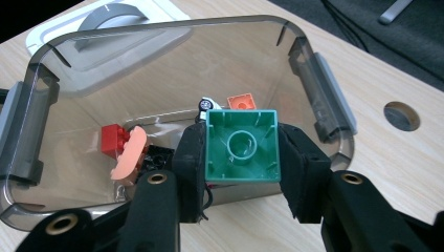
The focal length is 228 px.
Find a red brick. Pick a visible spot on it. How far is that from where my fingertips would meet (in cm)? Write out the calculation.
Where the fingertips would meet: pixel (239, 138), depth ≈ 11.2 cm
Red brick: pixel (114, 138), depth ≈ 25.6 cm
Forward = object depth - fingertip depth = 25.6 - 11.2 = 14.4 cm
Right of the fingertips ≈ -13.0 cm
Down from the fingertips ≈ 0.8 cm
Total distance = √(forward² + right² + down²) = √(14.4² + (-13.0)² + 0.8²) = 19.4 cm
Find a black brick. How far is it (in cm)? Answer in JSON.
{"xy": [154, 156], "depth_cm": 25.5}
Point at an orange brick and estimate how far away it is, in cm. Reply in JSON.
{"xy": [241, 100], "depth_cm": 29.4}
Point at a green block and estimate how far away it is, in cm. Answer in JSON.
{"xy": [241, 145], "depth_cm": 11.2}
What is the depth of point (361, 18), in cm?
140.3
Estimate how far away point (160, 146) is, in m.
0.29
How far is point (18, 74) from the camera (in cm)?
34.5
